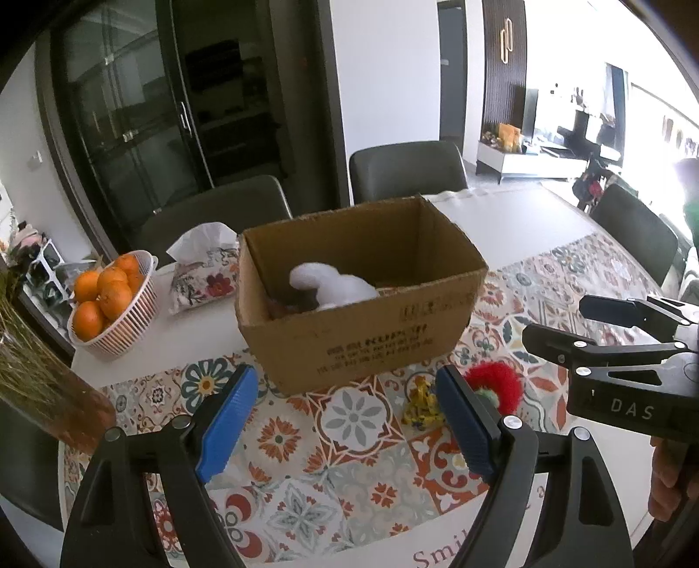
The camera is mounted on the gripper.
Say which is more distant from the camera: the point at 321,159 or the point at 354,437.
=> point at 321,159
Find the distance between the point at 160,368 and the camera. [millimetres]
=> 349
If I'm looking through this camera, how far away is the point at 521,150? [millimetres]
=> 1992
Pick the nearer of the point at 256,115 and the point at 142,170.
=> point at 142,170
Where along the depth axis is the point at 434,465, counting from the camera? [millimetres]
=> 243
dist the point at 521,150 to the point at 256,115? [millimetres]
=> 2458
